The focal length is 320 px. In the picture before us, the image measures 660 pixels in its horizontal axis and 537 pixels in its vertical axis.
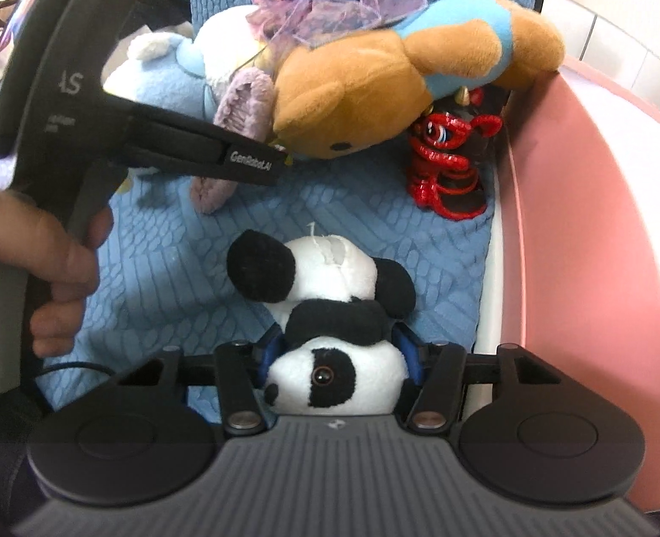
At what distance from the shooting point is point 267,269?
0.113 metres

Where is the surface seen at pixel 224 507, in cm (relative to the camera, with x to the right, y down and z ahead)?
(-1.7, 3.7, 3.7)

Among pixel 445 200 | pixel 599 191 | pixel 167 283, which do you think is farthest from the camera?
pixel 445 200

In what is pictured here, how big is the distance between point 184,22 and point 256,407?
16.36 inches

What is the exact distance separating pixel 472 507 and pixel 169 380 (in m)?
0.075

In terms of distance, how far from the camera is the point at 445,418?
0.058 m

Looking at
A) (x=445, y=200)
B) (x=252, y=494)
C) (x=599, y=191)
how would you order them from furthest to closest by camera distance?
(x=445, y=200) → (x=599, y=191) → (x=252, y=494)

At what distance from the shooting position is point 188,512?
0.035 meters

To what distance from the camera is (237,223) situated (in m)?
0.189

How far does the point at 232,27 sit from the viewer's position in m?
0.186

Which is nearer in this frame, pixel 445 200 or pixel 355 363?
pixel 355 363

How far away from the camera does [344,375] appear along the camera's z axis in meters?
0.099

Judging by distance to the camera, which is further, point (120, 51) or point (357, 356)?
point (120, 51)

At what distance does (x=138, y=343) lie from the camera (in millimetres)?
150

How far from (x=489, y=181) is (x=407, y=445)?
22.9 cm

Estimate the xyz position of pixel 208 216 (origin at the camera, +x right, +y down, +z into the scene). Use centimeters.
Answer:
(-7.8, -3.3, 19.1)

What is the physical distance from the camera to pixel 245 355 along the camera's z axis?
103mm

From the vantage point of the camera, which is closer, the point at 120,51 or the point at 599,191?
the point at 599,191

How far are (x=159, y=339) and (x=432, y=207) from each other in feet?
0.616

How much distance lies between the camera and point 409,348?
11.2 centimetres

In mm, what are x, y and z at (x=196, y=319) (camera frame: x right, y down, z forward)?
(-73, 28, 160)

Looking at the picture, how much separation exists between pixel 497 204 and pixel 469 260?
0.215 feet

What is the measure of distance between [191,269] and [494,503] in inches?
6.99
